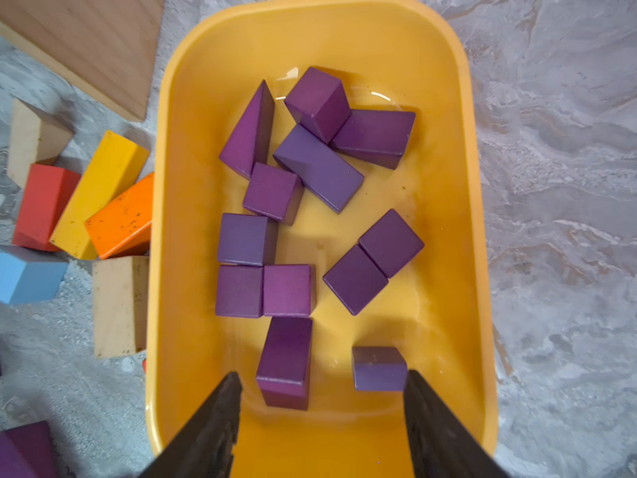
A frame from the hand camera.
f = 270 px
If the red block located at (51, 185) is the target, is a rightward correction in the camera view the wrong move?
yes
Reading the photo as a north-up map, which of the tan block located at (120, 276) or the purple brick located at (284, 362) would you reach first when walking in from its northern edge?
the tan block
If you stuck a marker halfway between the long purple cuboid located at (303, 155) and the tan block located at (120, 276), which side of the marker would the tan block located at (120, 276) be on, right or left?
left
To push the tan block located at (120, 276) aside, should the gripper travel along the left or right part of the frame?
left
If this photo were rotated 90 degrees clockwise, would the red block located at (51, 185) be above or below the long purple cuboid?
above
If you slide a card upward over the picture from the bottom, which of the long purple cuboid or the purple brick located at (284, 362) disappears later?
the long purple cuboid
